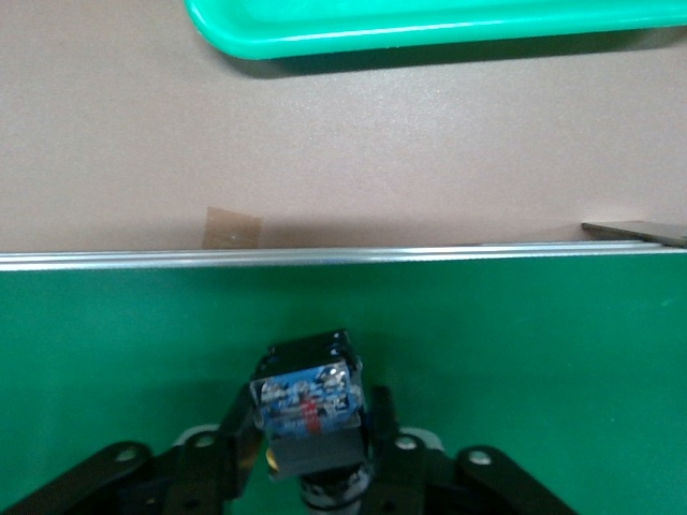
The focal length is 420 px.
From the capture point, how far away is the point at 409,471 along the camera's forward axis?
0.102 m

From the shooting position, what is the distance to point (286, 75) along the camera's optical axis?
0.205m

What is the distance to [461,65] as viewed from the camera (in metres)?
0.203

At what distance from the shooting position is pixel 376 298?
0.155 m

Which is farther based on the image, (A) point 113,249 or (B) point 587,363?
(A) point 113,249

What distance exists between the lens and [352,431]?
13.2 centimetres

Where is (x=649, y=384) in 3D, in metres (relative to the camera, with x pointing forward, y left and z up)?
(0.163, -0.120, -0.050)

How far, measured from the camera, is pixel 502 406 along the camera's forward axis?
16.4 cm

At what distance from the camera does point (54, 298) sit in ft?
0.509

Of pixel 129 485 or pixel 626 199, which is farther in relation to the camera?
pixel 626 199

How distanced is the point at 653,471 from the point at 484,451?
0.117 m

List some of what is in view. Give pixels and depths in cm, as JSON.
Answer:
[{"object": "button", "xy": [307, 399], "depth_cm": 13.2}]

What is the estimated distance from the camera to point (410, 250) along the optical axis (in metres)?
0.161

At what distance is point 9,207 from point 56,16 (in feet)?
0.329

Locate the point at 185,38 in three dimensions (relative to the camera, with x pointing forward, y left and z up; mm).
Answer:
(201, 79, 108)

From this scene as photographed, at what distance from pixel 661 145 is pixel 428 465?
20.5 centimetres

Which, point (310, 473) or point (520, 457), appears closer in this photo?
point (310, 473)

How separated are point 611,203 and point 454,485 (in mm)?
181
